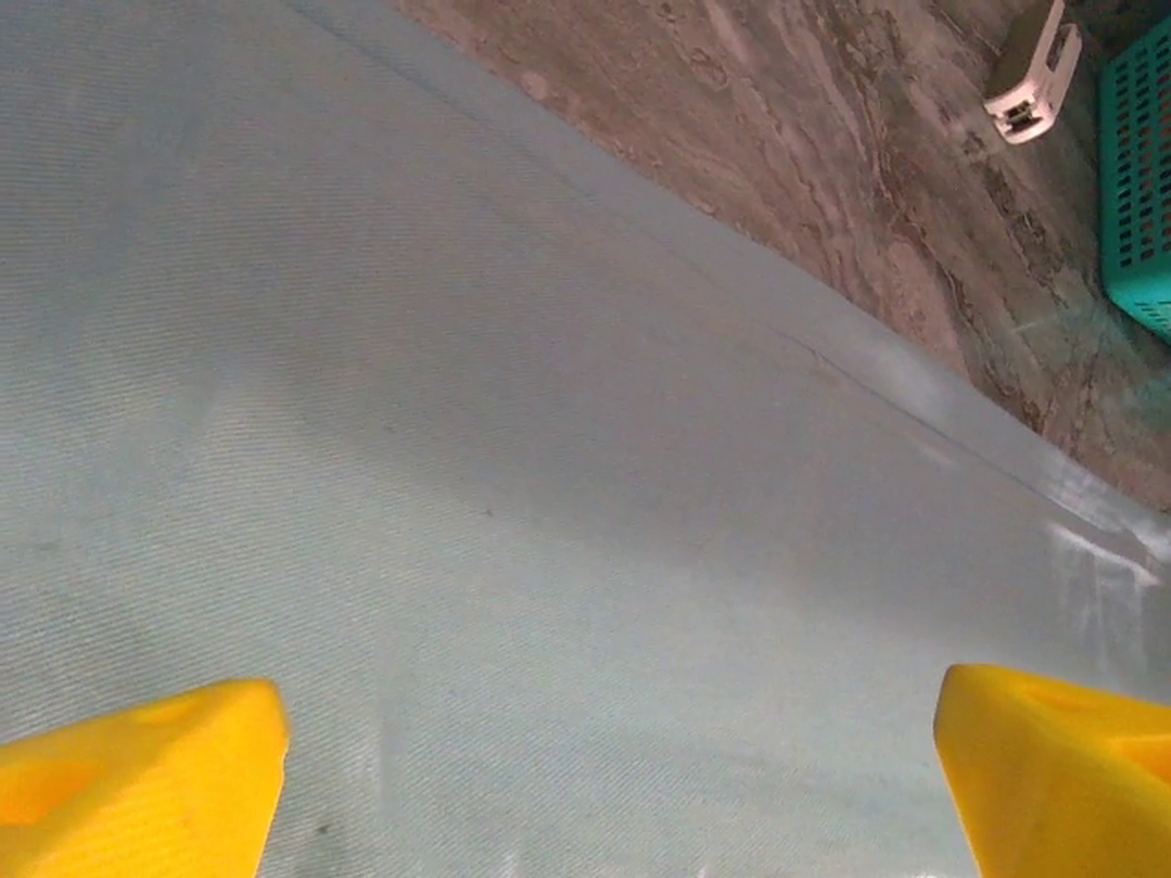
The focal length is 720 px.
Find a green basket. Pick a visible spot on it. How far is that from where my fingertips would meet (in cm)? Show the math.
Where the fingertips would meet: at (604, 710), depth ≈ 9.3 cm
Green basket: at (1137, 81), depth ≈ 50.4 cm
Ahead = object depth − fingertip depth = 50.4 − 9.3 = 41.1 cm
Right of the fingertips ≈ 38.4 cm
Down from the fingertips ≈ -29.0 cm
Total distance = √(ahead² + right² + down²) = √(41.1² + 38.4² + (-29.0)²) = 63.3 cm
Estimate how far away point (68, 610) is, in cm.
16.7
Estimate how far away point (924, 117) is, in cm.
40.1
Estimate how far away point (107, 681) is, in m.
0.170
